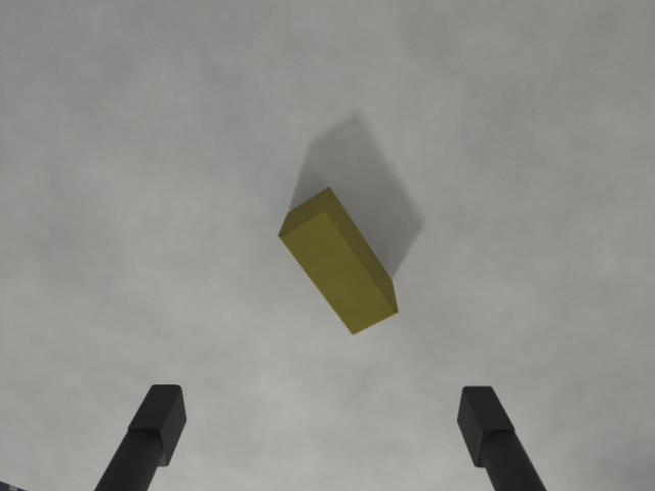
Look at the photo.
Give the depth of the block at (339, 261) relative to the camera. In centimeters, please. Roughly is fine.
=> 20 cm
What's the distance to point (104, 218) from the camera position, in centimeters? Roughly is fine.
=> 23 cm
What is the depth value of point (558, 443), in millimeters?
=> 285 mm
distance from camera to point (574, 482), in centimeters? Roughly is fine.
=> 30 cm
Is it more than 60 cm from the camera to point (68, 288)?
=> No
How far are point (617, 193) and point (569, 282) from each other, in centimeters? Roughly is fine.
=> 5 cm
